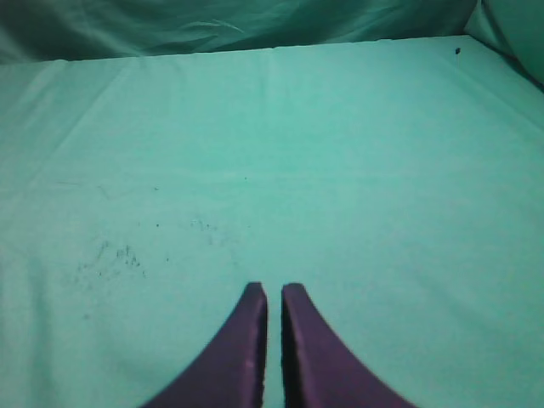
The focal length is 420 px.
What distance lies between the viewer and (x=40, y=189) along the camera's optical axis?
1.342 feet

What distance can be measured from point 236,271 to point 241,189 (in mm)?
97

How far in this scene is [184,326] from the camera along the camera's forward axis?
26.8 centimetres

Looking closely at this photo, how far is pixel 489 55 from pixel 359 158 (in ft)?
0.950

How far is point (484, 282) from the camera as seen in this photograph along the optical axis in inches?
10.75

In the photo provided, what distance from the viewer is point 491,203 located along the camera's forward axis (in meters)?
0.330

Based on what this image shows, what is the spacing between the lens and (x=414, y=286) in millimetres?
277

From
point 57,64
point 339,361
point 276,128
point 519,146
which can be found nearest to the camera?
point 339,361

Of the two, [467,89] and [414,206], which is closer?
[414,206]

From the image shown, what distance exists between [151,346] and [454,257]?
0.687 ft

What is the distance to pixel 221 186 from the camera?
1.260ft

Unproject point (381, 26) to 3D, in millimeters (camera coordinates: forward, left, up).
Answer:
(638, -163, 246)

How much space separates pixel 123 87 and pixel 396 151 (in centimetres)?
39.6

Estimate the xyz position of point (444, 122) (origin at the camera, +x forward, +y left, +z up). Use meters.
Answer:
(0.432, -0.175, 0.068)

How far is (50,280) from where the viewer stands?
0.310m

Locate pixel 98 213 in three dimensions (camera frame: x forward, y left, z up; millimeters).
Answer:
(369, 155, -22)

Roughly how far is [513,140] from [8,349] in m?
0.440

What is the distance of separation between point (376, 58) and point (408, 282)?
1.282 feet

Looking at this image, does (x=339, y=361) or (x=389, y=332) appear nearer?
(x=339, y=361)

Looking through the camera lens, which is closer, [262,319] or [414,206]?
[262,319]

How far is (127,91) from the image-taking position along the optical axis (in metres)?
0.580

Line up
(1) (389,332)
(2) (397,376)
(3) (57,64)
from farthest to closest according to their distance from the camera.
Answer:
(3) (57,64), (1) (389,332), (2) (397,376)

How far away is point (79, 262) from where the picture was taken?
0.323 m
